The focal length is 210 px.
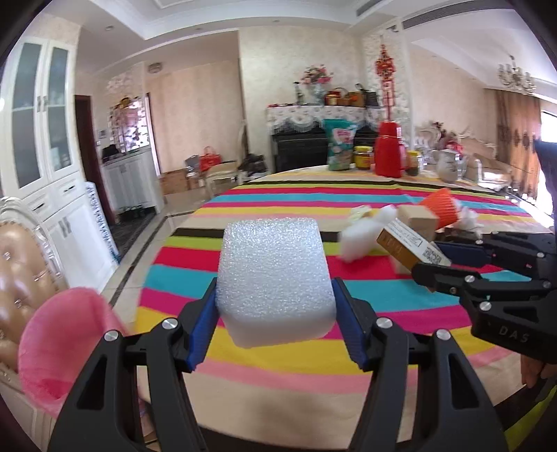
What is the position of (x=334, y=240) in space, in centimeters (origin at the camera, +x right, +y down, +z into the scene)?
(10.9, 2.3, 40.5)

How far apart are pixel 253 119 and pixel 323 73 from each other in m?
1.097

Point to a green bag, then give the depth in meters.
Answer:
(339, 144), 0.843 meters

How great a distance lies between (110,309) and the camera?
0.223 metres

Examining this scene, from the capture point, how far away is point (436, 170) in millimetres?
758

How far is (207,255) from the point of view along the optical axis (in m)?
0.393

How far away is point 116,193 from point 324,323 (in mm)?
3562

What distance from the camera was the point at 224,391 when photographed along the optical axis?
16.3 cm

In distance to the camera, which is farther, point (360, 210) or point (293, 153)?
point (293, 153)

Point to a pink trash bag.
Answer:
(66,344)

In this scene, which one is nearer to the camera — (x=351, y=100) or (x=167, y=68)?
(x=351, y=100)

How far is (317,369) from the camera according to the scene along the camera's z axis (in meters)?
0.182

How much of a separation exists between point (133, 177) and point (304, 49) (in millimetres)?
2985

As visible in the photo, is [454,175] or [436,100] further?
[436,100]

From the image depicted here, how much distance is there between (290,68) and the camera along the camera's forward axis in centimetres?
224.1

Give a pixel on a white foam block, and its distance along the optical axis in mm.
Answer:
(275, 274), 106 mm

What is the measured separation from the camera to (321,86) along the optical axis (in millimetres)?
2256

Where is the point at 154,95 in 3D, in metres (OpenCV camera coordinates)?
(-2.418, -2.606, 3.080)

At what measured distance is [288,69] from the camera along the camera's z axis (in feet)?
7.366

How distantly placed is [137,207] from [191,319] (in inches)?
133.46

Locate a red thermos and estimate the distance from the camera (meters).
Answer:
(390, 149), 0.743 meters
